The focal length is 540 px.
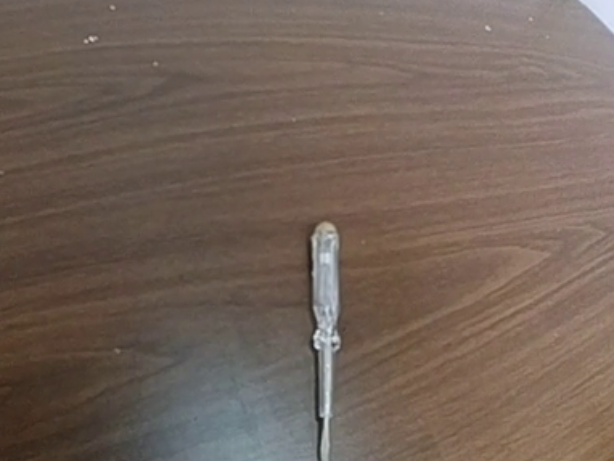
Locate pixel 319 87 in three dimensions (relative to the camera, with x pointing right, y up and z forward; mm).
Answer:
(9, 107, 396)

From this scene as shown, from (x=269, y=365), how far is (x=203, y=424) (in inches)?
1.76

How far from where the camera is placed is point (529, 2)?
0.664 meters

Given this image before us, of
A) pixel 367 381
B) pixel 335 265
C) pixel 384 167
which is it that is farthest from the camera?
pixel 384 167

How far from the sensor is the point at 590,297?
1.149 feet

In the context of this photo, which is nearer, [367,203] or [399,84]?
[367,203]

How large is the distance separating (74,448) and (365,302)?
168 millimetres

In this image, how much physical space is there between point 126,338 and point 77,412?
4.3cm

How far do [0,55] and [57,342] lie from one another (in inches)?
9.13

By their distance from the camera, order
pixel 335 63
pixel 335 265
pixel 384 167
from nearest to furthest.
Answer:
pixel 335 265
pixel 384 167
pixel 335 63

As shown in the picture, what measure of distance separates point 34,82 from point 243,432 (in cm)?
26.4

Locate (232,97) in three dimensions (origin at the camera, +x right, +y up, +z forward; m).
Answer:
(-0.051, 0.092, 0.363)

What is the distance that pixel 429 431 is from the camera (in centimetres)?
25.8

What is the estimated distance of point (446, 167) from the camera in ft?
1.255

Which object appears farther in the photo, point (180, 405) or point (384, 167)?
point (384, 167)

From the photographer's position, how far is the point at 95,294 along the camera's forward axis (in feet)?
0.825

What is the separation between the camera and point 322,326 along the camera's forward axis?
0.270 meters

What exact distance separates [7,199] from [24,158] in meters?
0.032

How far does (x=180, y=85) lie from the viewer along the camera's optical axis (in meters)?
0.358

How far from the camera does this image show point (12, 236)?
0.839 feet

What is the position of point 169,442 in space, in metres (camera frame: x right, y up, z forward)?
(-0.060, -0.093, 0.220)

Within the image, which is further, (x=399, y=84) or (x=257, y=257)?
(x=399, y=84)

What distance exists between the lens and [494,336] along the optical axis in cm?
30.5
